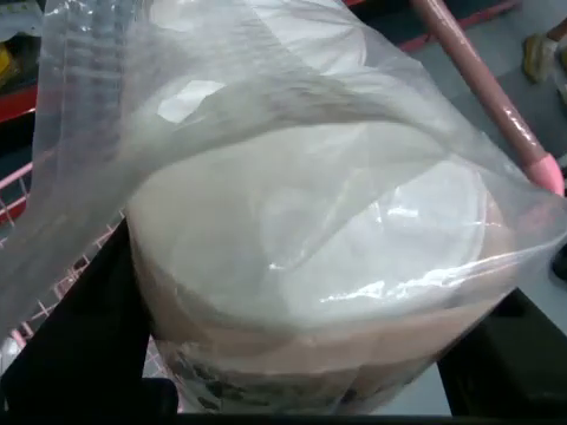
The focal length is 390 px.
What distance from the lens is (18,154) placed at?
0.943 m

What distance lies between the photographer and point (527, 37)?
74.13 inches

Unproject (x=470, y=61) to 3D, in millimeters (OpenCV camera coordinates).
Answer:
(212, -172, 466)

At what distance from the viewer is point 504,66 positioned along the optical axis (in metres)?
1.798

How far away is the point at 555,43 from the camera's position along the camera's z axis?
1.869m

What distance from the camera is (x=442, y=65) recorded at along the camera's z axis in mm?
1660

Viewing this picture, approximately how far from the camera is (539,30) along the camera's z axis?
1923 millimetres

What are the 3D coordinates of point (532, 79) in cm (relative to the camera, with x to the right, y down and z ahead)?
(110.5, -59.6, 185.3)

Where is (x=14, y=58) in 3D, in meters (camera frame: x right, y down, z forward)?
(-0.420, -0.241, 0.576)

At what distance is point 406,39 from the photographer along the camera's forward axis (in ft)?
4.808

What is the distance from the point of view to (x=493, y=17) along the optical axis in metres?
1.800

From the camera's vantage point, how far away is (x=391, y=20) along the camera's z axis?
1.451 meters
